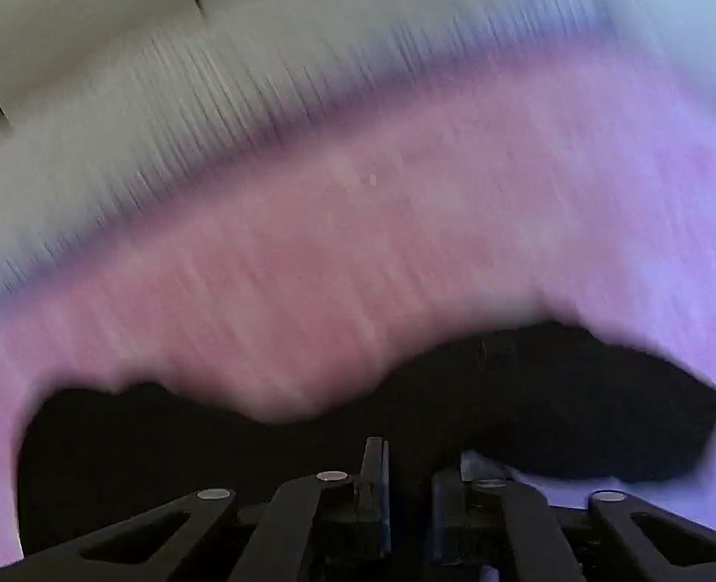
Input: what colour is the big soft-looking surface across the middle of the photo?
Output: it's mostly pink.
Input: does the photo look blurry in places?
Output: yes, it does
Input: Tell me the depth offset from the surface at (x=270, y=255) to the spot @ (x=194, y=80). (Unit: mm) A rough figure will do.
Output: 117mm
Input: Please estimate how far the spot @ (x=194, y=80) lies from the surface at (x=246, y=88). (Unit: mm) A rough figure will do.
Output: 102mm
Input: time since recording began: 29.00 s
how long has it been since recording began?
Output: it's been 29.00 s since recording began.
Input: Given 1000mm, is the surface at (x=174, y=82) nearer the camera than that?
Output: yes
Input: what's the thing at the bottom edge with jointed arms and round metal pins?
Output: a gripper
